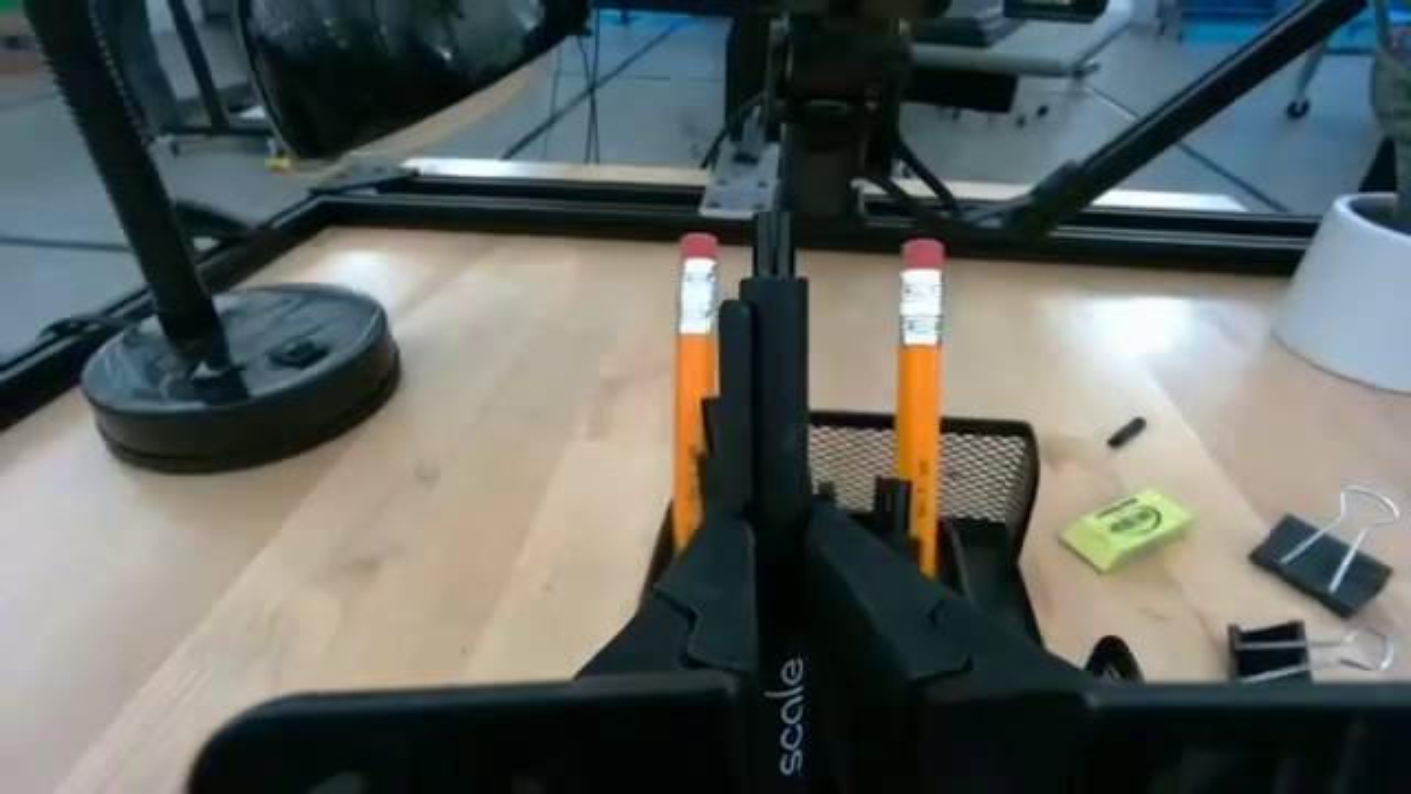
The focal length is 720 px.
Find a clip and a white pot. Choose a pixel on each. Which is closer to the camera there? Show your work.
Clip: pixel (1326, 565), depth ≈ 24.4 cm
White pot: pixel (1345, 312), depth ≈ 35.3 cm
Comparison: 24.4 < 35.3
Answer: clip
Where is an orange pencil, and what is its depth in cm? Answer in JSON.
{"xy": [918, 395], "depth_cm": 12.8}
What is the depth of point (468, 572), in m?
0.25
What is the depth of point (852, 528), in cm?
9.4
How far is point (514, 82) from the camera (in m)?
0.25
